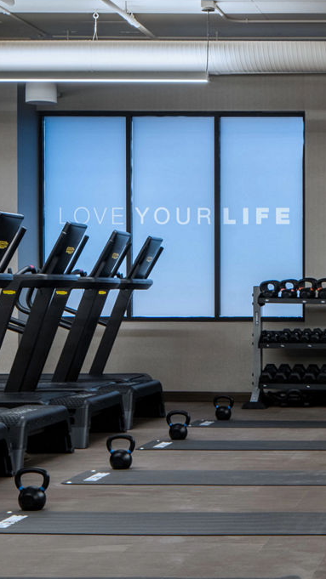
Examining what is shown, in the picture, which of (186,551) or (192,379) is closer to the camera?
(186,551)

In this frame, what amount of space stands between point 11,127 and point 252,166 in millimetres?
2775

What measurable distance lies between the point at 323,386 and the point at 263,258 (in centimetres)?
179

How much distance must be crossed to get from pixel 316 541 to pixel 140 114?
8.07 metres

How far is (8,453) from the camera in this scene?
6.47 m

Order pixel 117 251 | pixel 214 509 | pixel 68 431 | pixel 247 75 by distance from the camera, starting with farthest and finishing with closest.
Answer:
pixel 247 75, pixel 117 251, pixel 68 431, pixel 214 509

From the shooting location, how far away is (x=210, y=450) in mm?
7843

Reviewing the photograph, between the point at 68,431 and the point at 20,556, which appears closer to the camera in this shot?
the point at 20,556

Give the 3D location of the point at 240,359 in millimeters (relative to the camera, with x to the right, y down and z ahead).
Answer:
(877, 790, 11912)

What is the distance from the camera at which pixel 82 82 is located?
36.3 ft

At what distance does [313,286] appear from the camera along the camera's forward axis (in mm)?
11090

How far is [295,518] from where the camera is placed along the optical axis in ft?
17.2

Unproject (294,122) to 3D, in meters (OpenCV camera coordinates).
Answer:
(1.51, -1.91, 11.98)

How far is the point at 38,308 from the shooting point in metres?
8.17

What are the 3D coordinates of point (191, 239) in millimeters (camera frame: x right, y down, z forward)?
(333, -578, 12069)

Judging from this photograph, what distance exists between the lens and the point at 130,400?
896 cm

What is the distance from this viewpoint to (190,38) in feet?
38.8

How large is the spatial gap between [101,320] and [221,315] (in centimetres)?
205

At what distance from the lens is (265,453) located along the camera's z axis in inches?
301

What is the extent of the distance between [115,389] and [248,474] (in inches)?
97.8

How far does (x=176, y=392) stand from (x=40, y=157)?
3176 mm

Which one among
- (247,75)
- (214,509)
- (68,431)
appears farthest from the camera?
(247,75)
